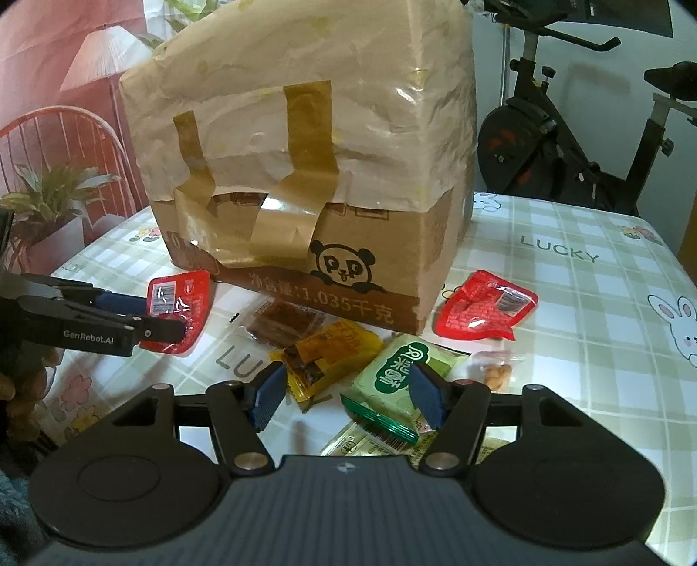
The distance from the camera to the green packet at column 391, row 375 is 6.7 inches.
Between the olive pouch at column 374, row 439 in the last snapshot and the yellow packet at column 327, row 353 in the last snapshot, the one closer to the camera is the olive pouch.
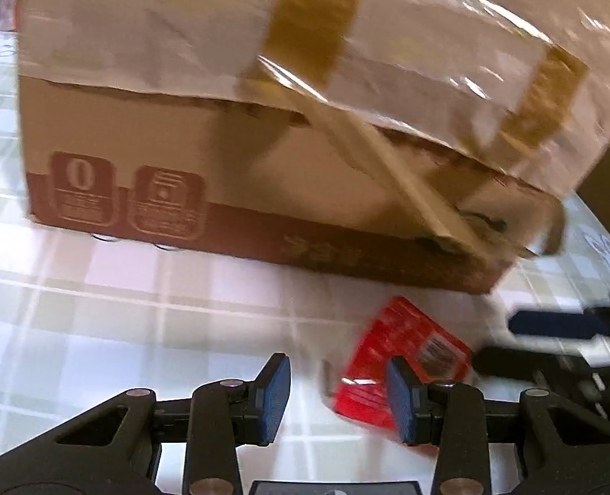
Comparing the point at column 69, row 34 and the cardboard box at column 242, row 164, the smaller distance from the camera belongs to the point at column 69, row 34.
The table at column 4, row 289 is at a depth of 7.5 inches.
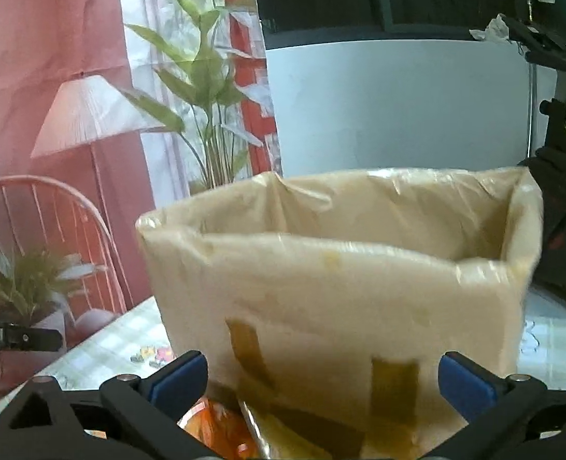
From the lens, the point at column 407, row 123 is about 52.0 inches away.
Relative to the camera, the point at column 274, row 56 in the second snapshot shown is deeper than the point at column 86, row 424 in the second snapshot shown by 3.7 inches.
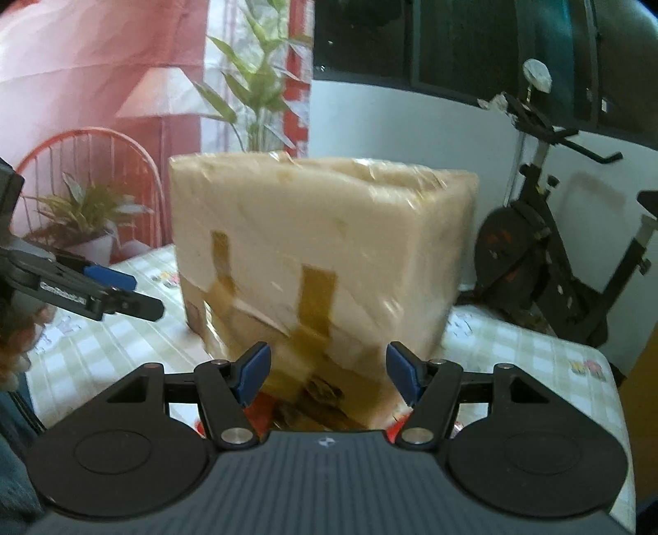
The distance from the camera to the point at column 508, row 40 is 46.4 inches.
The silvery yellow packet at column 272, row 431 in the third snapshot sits 10.1 inches from the camera.
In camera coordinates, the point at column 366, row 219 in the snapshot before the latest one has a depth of 15.2 inches.
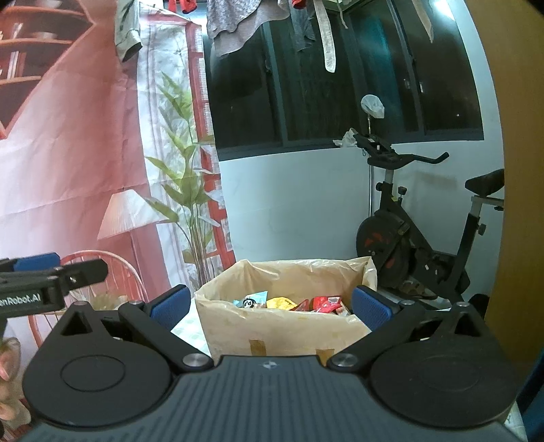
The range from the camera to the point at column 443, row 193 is 48.9 inches.
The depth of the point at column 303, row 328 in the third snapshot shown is 8.6 inches.
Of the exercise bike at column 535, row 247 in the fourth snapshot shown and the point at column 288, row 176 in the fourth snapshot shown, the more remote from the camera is the exercise bike at column 535, row 247 in the fourth snapshot shown.
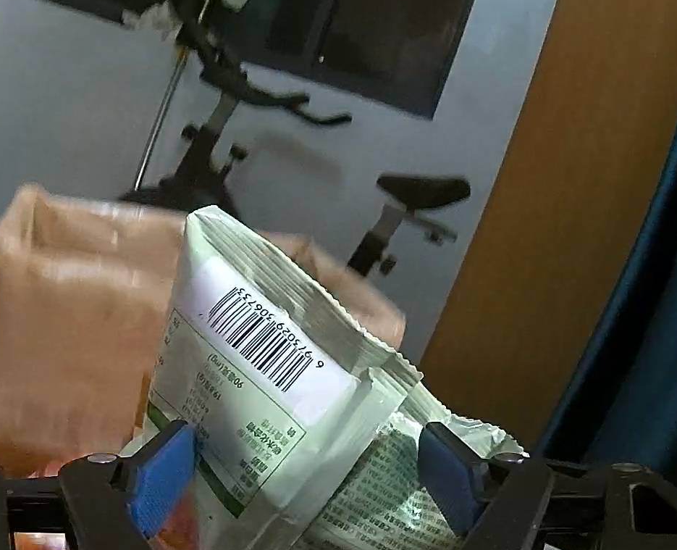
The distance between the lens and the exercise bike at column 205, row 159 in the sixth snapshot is 58.5 inches.
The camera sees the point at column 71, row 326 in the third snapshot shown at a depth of 23.9 inches.
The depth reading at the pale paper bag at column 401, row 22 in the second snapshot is 6.3 inches.
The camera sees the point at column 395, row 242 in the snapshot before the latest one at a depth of 52.4 inches.
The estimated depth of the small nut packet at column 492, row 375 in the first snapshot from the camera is 6.4 inches.
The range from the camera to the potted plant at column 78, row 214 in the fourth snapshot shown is 19.1 inches.
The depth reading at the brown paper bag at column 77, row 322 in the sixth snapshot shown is 11.1 inches.
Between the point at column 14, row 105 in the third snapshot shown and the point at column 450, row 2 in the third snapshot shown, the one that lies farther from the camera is the point at column 450, row 2 in the third snapshot shown.
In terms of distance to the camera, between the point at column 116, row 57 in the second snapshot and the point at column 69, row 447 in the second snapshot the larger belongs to the point at column 116, row 57 in the second snapshot.
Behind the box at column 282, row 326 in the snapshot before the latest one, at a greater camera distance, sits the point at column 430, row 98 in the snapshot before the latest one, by 35.6 inches.
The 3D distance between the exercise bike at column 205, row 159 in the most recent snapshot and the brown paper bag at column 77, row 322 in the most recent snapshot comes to 50.3 inches.
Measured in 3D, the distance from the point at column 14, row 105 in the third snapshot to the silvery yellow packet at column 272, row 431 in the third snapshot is 23.9 inches.
